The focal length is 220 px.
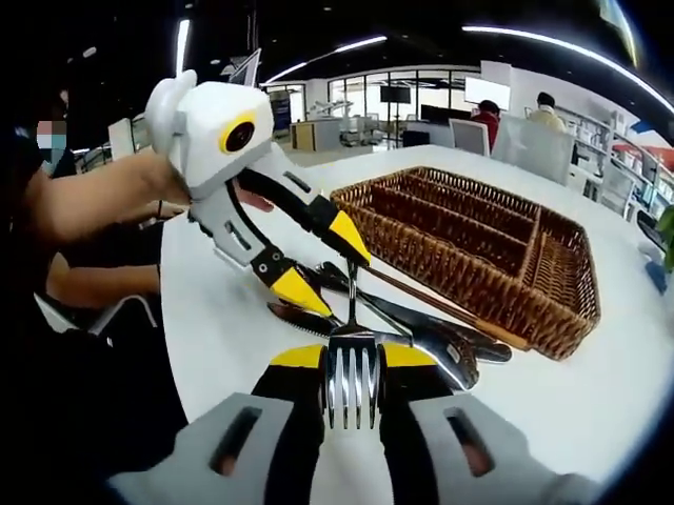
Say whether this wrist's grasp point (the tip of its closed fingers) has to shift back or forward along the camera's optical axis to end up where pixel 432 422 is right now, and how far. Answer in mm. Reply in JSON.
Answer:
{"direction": "back", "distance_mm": 84}

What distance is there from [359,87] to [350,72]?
574mm

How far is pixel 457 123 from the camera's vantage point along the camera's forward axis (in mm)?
1622

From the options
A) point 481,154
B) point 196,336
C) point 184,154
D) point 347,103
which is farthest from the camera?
point 347,103

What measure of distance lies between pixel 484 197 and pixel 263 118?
380mm

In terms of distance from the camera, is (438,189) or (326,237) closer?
(326,237)

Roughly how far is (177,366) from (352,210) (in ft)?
0.838

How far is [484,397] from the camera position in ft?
0.369

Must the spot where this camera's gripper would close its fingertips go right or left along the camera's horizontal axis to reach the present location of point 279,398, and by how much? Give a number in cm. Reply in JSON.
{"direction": "left", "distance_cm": 3.4}

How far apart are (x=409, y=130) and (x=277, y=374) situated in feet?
13.950

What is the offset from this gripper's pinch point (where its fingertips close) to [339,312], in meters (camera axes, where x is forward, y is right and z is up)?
(0.068, -0.019, -0.006)

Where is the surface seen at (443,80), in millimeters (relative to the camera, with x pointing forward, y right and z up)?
(3809, 2236, 3872)

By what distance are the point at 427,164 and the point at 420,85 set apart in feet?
17.405

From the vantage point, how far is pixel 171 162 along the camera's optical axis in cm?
10.4

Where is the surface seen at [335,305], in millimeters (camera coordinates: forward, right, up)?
(203, -12, -56)

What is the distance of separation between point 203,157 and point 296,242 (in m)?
0.202

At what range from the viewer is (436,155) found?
2.584 ft

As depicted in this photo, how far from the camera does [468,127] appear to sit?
1.538 m

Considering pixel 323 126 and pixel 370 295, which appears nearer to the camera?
pixel 370 295

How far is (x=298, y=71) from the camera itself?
451.3cm

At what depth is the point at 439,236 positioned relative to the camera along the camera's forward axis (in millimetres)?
276

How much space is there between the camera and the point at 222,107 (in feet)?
0.305

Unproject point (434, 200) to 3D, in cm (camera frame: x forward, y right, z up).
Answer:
(35.4, 14.6, 7.6)

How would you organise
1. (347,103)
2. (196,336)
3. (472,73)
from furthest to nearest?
(347,103)
(472,73)
(196,336)

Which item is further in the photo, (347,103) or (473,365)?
(347,103)

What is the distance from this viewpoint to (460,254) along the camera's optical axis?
6.84 inches

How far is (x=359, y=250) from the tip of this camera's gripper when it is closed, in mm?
65
